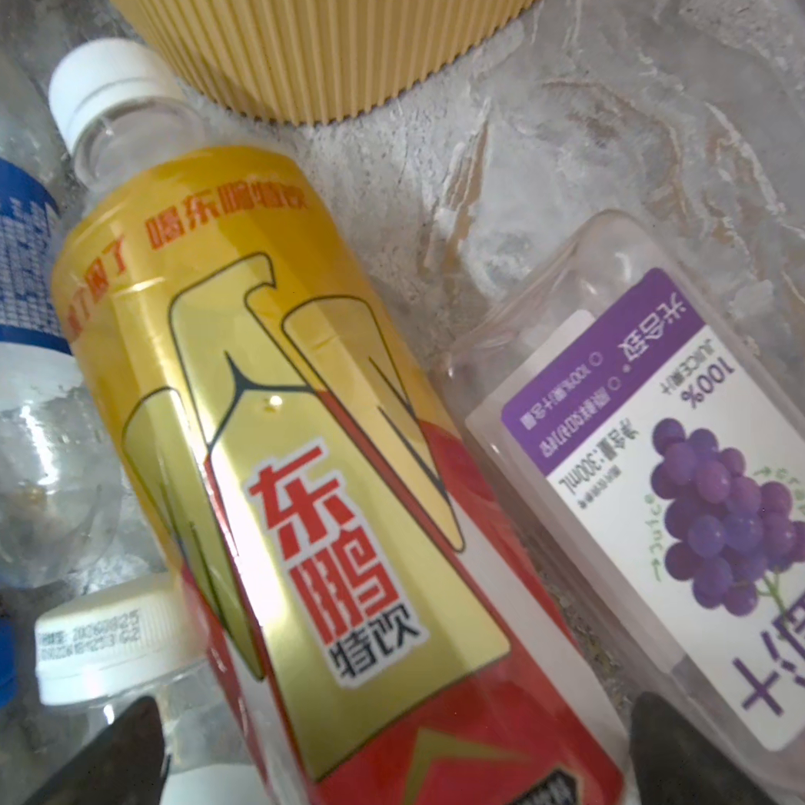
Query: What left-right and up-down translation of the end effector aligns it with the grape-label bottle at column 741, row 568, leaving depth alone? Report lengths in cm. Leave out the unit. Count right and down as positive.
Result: (8.0, -0.9)
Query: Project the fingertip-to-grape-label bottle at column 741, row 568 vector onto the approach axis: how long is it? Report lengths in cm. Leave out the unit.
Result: 2.8
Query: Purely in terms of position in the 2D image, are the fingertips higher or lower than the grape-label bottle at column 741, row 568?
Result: lower
